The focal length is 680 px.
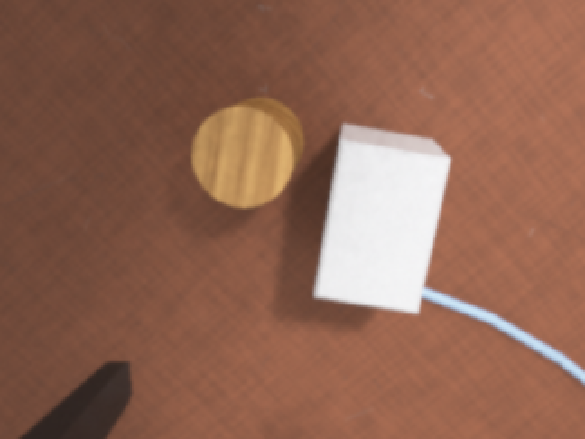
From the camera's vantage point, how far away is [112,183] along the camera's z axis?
0.273 meters

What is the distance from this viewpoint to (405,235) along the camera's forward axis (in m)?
0.213

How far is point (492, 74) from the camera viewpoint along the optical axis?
9.83 inches

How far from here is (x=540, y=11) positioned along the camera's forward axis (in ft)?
0.797

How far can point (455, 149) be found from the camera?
0.844 ft

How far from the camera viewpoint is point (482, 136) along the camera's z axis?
0.255 m
